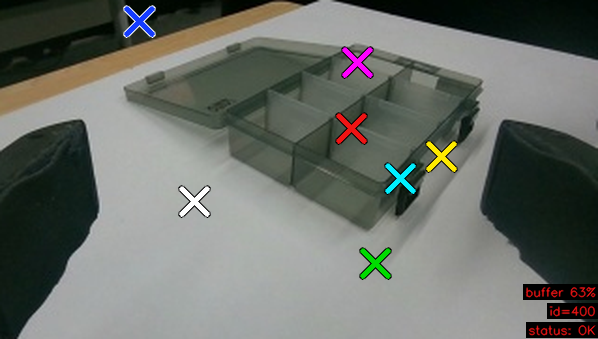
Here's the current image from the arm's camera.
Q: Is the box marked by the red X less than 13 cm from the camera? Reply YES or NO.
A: NO
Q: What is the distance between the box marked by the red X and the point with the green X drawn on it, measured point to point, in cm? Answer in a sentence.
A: The actual distance between the box marked by the red X and the point with the green X drawn on it is close to 9.7 cm.
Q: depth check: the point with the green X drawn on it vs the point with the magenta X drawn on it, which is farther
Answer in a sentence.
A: Comparing the point with the magenta X drawn on it and the point with the green X drawn on it, the more distant object is the point with the magenta X drawn on it.
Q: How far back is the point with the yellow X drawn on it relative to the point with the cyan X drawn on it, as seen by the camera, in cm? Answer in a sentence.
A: The depth of the point with the yellow X drawn on it exceeds that of the point with the cyan X drawn on it by 8.6 cm.
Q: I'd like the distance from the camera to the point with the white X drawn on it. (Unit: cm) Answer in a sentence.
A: The point with the white X drawn on it is at a depth of 28.0 cm.
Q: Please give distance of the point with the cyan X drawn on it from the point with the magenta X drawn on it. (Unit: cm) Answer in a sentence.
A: Measured point to point, the point with the cyan X drawn on it and the point with the magenta X drawn on it are 19.5 cm apart.
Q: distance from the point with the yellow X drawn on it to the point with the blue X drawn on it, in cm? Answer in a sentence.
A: The segment joining the point with the yellow X drawn on it and the point with the blue X drawn on it has a length of 236.3 cm.
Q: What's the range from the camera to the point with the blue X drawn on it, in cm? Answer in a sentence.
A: The distance between the lens and the point with the blue X drawn on it is 228.1 cm.
